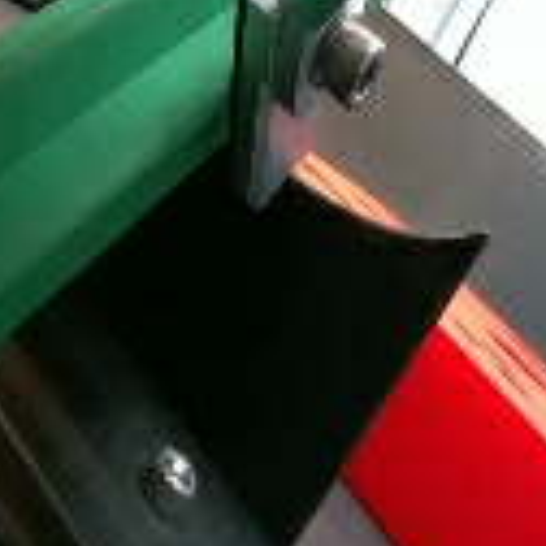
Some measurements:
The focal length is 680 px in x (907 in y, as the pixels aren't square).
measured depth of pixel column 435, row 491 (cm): 22.0
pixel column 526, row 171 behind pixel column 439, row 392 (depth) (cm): 33.8
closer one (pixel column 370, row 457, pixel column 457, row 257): pixel column 457, row 257
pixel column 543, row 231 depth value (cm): 55.0
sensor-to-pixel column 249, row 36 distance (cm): 10.7
